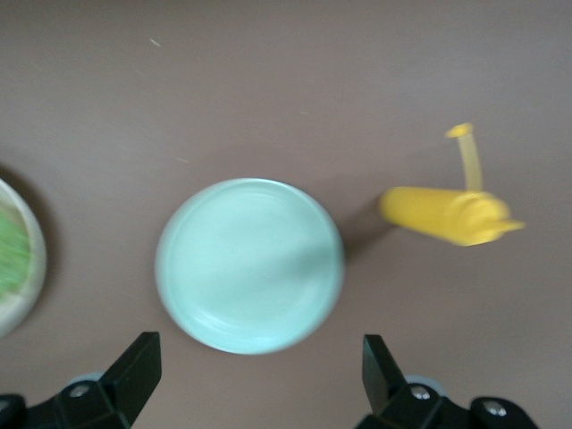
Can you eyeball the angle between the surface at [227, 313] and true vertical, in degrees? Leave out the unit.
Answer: 83
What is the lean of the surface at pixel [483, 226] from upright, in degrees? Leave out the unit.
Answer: 76
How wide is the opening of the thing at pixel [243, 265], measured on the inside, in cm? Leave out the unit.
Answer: 19
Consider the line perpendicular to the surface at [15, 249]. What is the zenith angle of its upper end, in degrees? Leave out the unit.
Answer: 22
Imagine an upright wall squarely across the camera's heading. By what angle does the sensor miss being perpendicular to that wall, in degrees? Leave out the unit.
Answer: 12
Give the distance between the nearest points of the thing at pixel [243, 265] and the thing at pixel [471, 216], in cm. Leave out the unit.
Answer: 6
